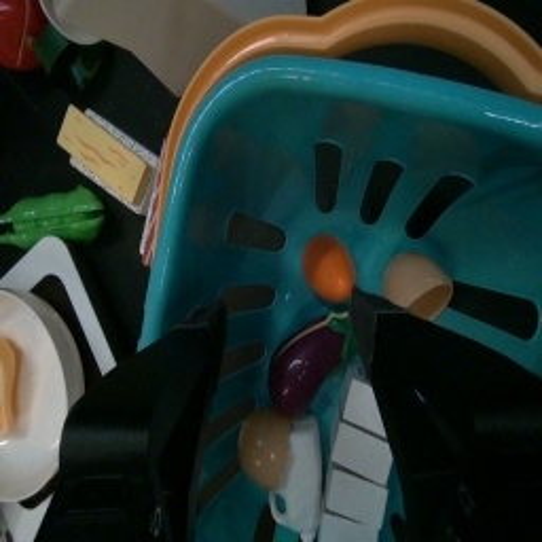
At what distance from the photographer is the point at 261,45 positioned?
0.443 ft

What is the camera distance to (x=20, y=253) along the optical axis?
0.936ft

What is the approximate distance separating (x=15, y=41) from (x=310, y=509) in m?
0.343

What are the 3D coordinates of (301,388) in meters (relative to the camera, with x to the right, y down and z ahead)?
(0.019, 0.058, 0.217)

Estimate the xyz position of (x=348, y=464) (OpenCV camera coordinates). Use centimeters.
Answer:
(4.8, 9.4, 21.1)

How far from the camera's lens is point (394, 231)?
0.230m

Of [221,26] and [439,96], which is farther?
[221,26]

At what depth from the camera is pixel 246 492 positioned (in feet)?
0.803

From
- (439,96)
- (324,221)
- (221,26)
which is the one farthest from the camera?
(324,221)

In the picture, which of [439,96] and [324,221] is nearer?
[439,96]

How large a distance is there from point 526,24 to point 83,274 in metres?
0.340

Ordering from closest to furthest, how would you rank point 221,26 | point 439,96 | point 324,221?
point 439,96, point 221,26, point 324,221

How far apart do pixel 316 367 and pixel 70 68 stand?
26.2 cm

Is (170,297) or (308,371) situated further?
(308,371)

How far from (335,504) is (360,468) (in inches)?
0.96

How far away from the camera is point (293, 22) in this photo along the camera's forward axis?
0.133 meters

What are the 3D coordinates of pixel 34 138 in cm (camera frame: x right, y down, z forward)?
(-20.6, -8.5, 28.5)

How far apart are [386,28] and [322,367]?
15.0cm

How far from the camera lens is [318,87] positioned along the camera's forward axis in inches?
5.05

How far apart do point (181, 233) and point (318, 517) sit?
17.8 cm

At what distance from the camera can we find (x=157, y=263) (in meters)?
0.136

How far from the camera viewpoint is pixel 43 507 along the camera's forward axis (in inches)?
10.38

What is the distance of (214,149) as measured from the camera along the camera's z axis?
0.142m
